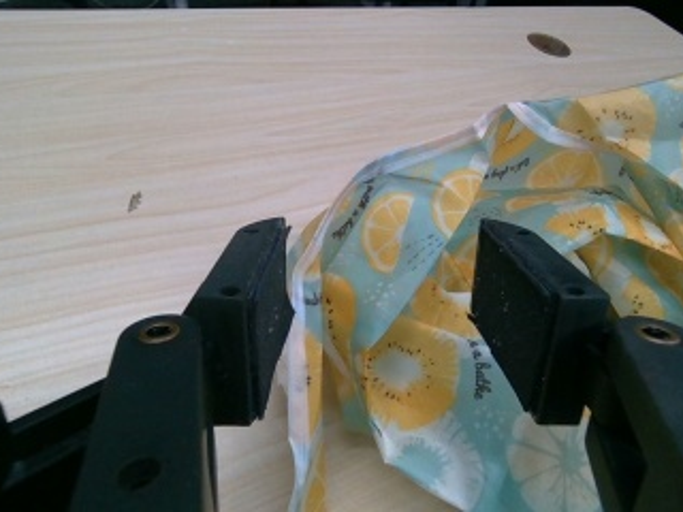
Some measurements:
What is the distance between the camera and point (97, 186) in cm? About 26.2 centimeters.
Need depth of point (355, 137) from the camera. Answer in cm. About 33.1 centimeters.
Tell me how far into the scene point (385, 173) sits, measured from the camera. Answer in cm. About 18.8 centimeters.
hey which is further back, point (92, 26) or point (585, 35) Point (585, 35).
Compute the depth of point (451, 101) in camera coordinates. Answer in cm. About 38.5 centimeters.
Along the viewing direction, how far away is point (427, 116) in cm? About 36.5 centimeters.
